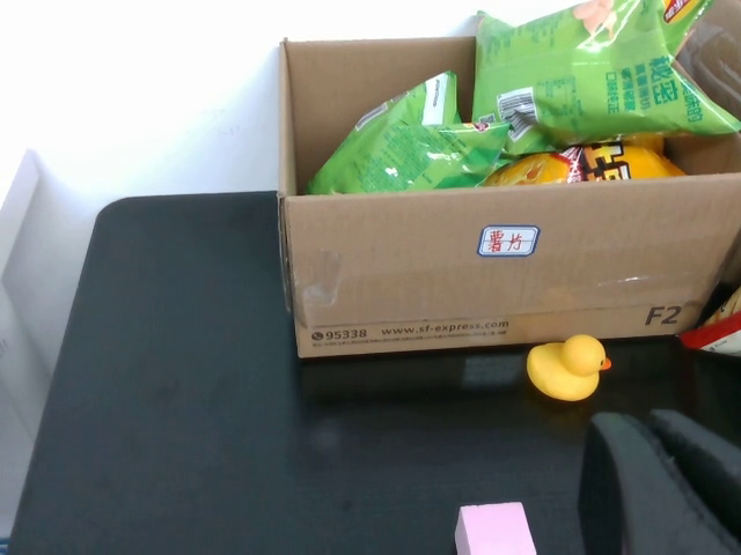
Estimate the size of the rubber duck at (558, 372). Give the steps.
True span ≈ 5.5 cm
Opposite edges: (531, 380), (608, 359)
Span in pixels = √((608 - 531)² + (380 - 359)²) = 80 px
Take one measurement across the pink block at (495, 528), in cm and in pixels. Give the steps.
True span ≈ 4.0 cm
Opposite edges: (456, 528), (528, 528)
Span in pixels = 528 - 456 = 72 px
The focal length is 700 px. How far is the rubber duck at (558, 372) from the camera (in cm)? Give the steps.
Distance = focal length × true span / span in pixels = 700 × 5.5 / 80 = 48.1 cm
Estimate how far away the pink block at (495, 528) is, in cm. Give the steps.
Distance = focal length × true span / span in pixels = 700 × 4.0 / 72 = 38.9 cm
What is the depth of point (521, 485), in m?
0.445
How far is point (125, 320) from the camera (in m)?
0.547
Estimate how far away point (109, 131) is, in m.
0.616
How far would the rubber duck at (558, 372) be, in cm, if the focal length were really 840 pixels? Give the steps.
Distance = focal length × true span / span in pixels = 840 × 5.5 / 80 = 57.8 cm
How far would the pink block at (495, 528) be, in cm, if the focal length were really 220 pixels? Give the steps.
Distance = focal length × true span / span in pixels = 220 × 4.0 / 72 = 12.2 cm
